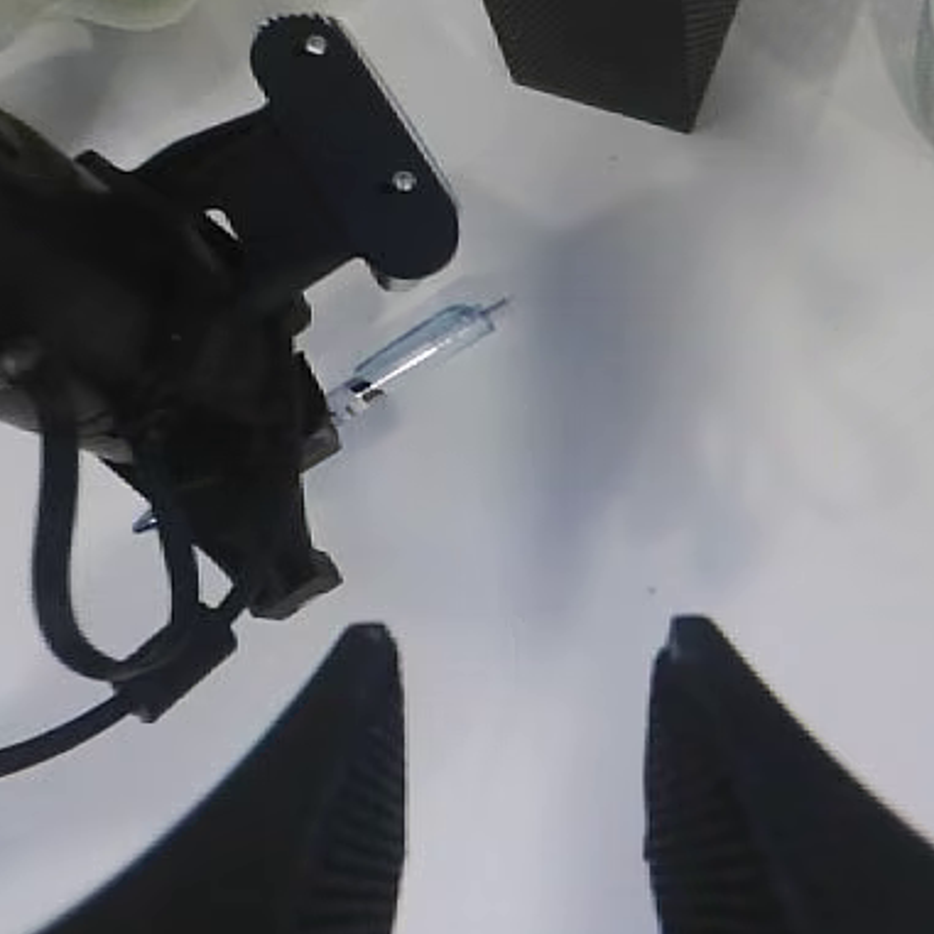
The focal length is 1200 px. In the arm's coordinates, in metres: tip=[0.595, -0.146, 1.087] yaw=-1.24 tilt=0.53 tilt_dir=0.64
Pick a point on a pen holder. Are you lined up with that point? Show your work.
Pen holder: pixel (599, 33)
Spot straight below the gripper: (651, 541)
Gap right in the image: about -0.013 m
Gap up in the image: about 0.163 m
Image right, in the arm's axes = (cos(yaw), sin(yaw)) = (cos(-1.24), sin(-1.24)) = (0.325, -0.946)
Image up, in the arm's axes = (-sin(yaw), cos(yaw)) = (0.946, 0.325)
Move = gap right * image right + gap up * image up = -0.013 * (0.325, -0.946) + 0.163 * (0.946, 0.325) = (0.150, 0.065) m
Target = tip + move = (0.595, -0.146) + (0.150, 0.065) = (0.745, -0.081) m
Length of the move = sqrt(0.150^2 + 0.065^2) = 0.163 m
Lined up (within 0.02 m)? 0.163 >= 0.02, so no
